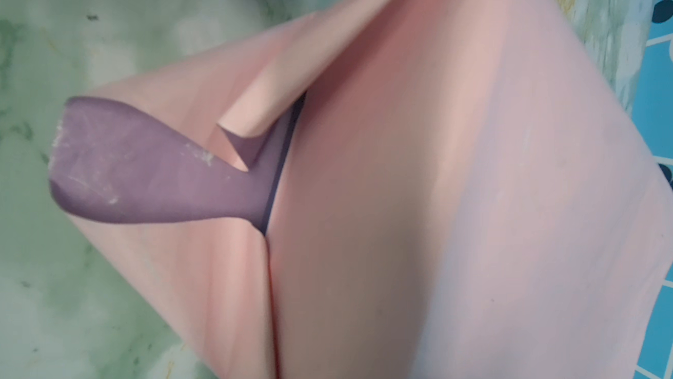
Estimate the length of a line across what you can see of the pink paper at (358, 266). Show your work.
Actual size ≈ 17.9 cm
Endpoints: (195, 350), (633, 125)
Size in the image = √((633 - 195)² + (350 - 125)²) = 492 px
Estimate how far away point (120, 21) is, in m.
0.096
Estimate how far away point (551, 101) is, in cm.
9.2
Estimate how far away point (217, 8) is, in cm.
10.9
